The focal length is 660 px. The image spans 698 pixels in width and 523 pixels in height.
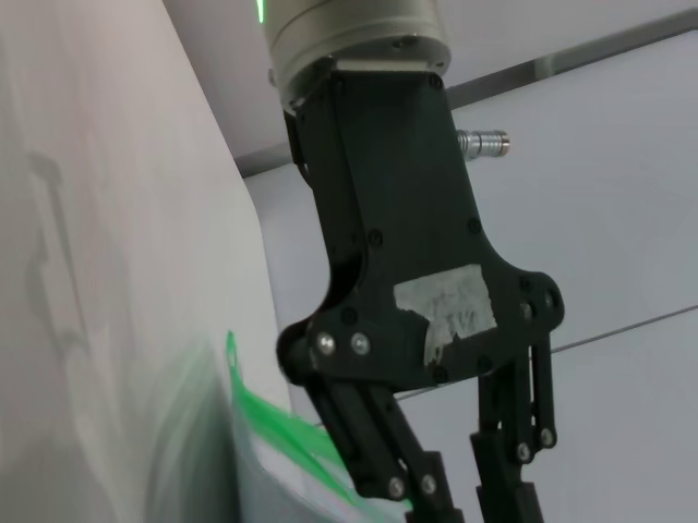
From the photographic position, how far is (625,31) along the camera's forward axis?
66.5cm

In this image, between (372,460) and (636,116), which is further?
(636,116)

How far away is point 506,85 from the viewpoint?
677mm

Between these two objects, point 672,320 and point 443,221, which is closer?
point 443,221

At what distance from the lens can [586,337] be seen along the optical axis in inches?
21.37

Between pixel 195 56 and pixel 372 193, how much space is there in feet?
1.367

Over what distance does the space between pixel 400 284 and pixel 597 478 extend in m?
0.429

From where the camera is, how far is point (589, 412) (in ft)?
1.684

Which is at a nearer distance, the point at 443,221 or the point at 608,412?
the point at 443,221

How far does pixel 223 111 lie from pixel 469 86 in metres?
0.251

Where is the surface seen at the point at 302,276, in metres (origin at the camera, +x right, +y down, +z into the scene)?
(-0.051, 0.012, 0.623)

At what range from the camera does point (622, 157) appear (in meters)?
0.618

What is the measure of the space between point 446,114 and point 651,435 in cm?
44.4

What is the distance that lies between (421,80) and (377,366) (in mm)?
60

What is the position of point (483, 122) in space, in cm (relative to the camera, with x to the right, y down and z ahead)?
(12.6, -14.0, 65.8)

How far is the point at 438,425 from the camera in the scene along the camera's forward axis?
0.529 metres

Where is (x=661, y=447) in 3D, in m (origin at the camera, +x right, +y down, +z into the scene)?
(0.225, 0.136, 0.493)

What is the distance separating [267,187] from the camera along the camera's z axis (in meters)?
0.665

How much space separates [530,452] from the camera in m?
0.143

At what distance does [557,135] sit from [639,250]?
0.139 meters

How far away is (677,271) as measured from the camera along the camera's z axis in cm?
55.9
